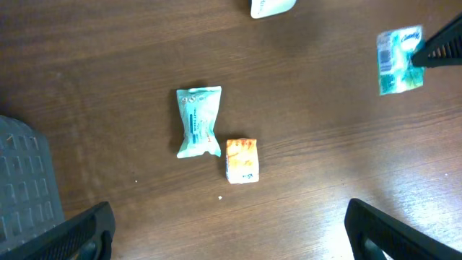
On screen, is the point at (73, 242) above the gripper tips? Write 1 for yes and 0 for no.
0.
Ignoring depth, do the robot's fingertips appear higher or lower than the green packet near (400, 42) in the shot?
The robot's fingertips are lower in the shot.
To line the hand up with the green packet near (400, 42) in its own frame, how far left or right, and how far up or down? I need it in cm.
Go 20.6 centimetres right and 4.4 centimetres up.
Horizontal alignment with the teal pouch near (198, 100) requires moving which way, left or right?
I'm going with left.
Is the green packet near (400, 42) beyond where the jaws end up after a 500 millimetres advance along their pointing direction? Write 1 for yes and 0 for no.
0
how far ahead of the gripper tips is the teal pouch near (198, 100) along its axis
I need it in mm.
It's 305 millimetres.
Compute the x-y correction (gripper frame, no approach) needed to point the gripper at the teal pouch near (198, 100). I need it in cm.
It's 5.7 centimetres left and 5.5 centimetres down in the gripper's frame.
